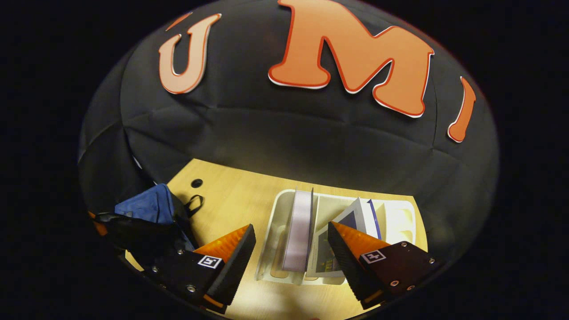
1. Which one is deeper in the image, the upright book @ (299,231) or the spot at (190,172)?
The spot at (190,172).
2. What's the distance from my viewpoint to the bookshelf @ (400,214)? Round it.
About 23cm from the camera.
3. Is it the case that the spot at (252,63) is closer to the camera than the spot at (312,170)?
yes
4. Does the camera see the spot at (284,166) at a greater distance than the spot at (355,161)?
yes
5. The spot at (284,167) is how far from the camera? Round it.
Estimated at 47cm.
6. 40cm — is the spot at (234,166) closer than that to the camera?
no
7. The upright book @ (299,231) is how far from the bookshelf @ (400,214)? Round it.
Straight line: 26cm.
